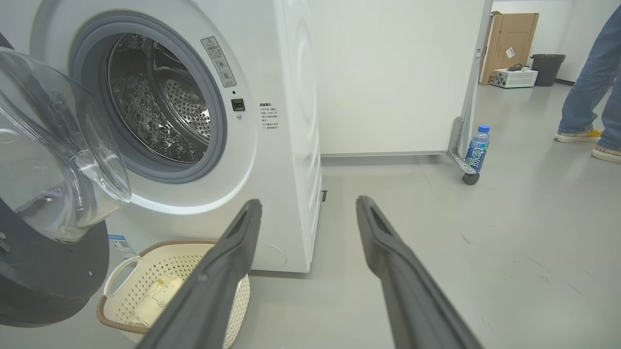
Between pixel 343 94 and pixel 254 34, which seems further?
pixel 343 94

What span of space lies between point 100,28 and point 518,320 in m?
0.97

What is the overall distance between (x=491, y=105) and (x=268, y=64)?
2.09m

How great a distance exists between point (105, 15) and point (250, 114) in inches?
10.88

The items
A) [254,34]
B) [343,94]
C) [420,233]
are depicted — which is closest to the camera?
[254,34]

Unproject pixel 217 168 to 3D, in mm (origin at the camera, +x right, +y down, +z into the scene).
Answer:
(-195, -7, 509)

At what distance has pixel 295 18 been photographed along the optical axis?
441mm

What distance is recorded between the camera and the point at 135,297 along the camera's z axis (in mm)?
534

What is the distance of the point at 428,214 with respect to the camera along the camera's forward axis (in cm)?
81.4

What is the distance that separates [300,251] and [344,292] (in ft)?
0.50

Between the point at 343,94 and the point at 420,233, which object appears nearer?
the point at 420,233

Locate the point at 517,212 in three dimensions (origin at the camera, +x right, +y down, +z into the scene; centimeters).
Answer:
(68.7, 13.4, 77.8)

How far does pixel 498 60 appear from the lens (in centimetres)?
237.0

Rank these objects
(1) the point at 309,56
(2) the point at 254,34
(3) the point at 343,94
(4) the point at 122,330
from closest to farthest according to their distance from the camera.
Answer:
1. (2) the point at 254,34
2. (4) the point at 122,330
3. (1) the point at 309,56
4. (3) the point at 343,94

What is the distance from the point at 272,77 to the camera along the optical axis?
1.259 feet

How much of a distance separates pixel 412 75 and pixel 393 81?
75 millimetres

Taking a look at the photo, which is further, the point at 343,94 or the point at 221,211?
the point at 343,94

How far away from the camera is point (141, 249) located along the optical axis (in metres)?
0.65

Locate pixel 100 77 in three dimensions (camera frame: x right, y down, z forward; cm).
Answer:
(-43.1, -19.5, 48.3)

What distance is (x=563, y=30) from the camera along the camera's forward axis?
2.28 m

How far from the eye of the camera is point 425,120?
1.02 meters

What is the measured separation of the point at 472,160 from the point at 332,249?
0.73m

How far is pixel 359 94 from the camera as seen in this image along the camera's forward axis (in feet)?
3.27
